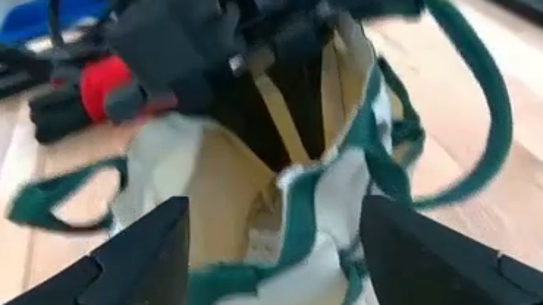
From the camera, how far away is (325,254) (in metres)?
0.170

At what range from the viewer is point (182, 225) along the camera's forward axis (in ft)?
0.300

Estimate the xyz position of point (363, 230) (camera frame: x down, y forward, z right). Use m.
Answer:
(0.017, 0.110, 0.020)

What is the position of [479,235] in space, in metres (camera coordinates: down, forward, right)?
(0.051, 0.306, 0.126)

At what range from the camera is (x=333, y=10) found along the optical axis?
20.8 centimetres

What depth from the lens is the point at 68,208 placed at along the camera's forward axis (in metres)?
0.395

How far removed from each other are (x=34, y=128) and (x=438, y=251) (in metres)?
0.470

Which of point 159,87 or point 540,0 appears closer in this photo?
point 159,87

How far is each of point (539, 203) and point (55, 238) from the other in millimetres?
349

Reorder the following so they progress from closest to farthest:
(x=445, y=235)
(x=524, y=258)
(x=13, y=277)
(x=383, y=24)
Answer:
(x=445, y=235)
(x=524, y=258)
(x=13, y=277)
(x=383, y=24)

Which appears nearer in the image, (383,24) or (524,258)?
(524,258)

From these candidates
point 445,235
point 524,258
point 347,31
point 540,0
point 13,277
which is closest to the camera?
point 445,235

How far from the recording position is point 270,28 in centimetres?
22.0

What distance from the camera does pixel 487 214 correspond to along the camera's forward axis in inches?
12.46

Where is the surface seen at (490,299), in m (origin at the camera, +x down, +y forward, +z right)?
(0.019, 0.066, 0.029)

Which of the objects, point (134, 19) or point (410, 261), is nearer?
point (410, 261)

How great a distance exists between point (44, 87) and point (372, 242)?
56.4 centimetres

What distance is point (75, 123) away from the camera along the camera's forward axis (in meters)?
0.465

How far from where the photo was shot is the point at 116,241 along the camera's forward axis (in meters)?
0.078

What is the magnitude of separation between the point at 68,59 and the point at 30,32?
1.648 m

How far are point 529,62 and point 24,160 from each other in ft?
1.576

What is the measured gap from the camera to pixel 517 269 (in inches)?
2.90

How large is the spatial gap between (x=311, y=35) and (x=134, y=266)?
165 mm
